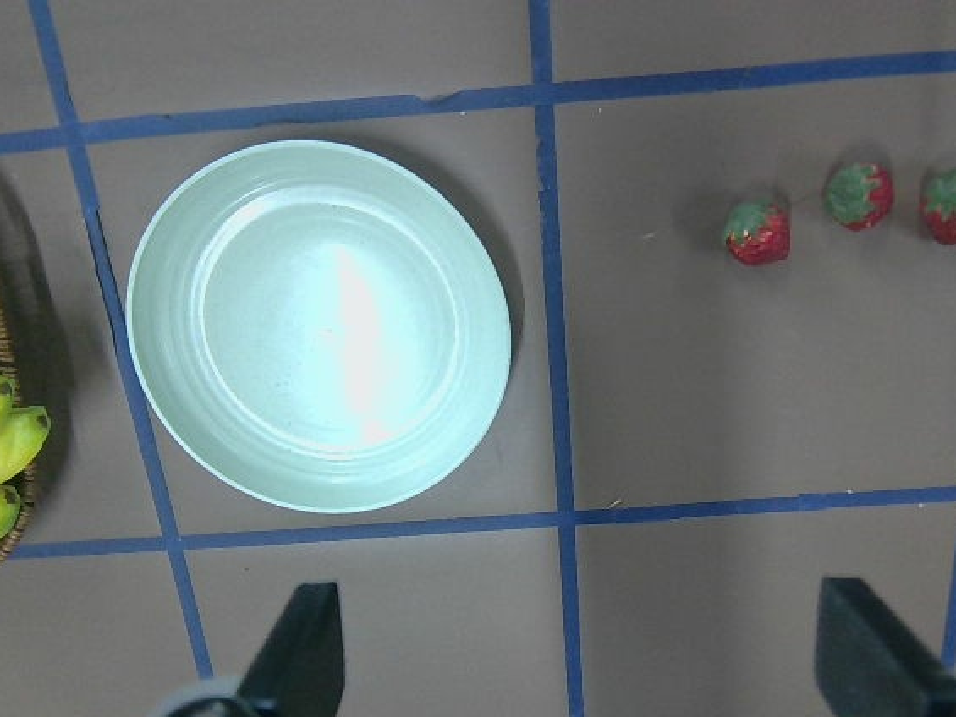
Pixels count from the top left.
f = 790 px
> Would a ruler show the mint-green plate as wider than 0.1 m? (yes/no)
yes
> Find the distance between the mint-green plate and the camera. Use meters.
approx. 0.425 m
